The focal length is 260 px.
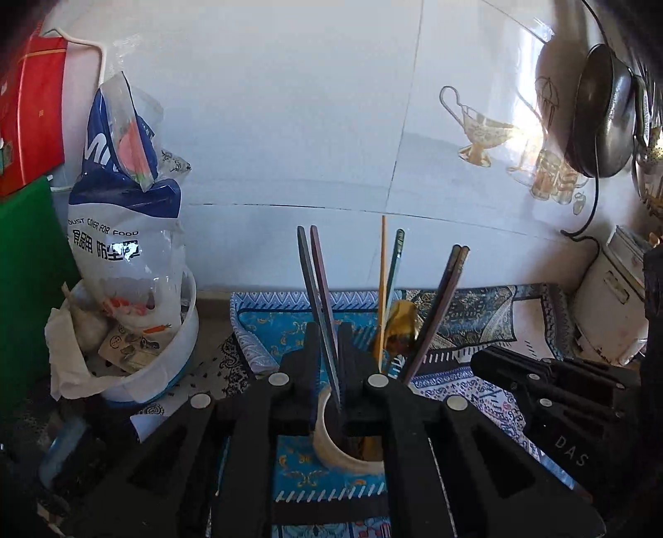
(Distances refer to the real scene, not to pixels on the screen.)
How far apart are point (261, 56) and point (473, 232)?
0.33m

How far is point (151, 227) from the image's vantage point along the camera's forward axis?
0.15 meters

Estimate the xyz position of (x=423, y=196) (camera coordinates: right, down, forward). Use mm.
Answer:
(105, -81, 271)

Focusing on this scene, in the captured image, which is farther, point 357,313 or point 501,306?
point 501,306

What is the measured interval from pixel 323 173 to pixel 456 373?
1.025 feet

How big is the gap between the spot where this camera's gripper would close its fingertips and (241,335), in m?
0.14

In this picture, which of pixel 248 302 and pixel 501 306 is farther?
pixel 501 306

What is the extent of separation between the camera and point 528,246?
1.088 ft

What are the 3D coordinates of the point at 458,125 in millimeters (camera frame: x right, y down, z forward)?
(136, -153, 219)

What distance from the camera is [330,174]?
0.814ft

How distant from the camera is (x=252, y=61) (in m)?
0.17

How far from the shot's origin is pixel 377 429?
6.5 centimetres

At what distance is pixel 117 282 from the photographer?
6.13 inches

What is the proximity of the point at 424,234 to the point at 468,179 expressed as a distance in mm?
90

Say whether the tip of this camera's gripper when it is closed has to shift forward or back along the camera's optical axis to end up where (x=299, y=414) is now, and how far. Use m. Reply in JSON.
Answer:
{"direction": "back", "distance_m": 0.063}

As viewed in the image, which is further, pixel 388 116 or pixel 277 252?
pixel 277 252

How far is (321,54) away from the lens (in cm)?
17.2

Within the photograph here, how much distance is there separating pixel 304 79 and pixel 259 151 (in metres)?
0.08

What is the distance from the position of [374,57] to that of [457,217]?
0.698 feet

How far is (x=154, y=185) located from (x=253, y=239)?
6.19 inches

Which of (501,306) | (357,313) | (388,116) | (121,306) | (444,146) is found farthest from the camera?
(501,306)

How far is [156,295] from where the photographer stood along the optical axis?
176mm

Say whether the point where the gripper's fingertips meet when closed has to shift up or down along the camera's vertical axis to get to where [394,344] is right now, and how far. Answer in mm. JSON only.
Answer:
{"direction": "down", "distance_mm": 31}

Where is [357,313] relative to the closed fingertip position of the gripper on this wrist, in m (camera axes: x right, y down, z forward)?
(0.036, 0.031, 0.219)

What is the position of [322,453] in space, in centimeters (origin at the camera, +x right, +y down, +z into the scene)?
(-0.7, 13.6, 14.9)

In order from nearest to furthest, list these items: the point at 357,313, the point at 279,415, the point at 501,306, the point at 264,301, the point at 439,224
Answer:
the point at 279,415 < the point at 439,224 < the point at 264,301 < the point at 357,313 < the point at 501,306

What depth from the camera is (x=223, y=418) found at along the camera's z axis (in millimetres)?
63
